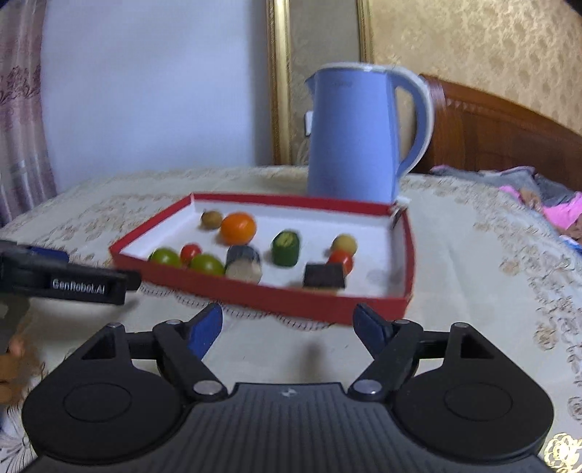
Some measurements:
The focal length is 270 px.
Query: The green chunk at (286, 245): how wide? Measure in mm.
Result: 29 millimeters
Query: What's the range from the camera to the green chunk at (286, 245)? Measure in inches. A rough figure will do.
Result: The depth is 11 inches.
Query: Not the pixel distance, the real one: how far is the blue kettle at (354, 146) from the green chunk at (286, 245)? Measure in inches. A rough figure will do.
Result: The distance is about 8 inches.
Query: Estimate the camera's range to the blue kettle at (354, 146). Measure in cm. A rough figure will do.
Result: The camera is 37 centimeters from the blue kettle at (354, 146).
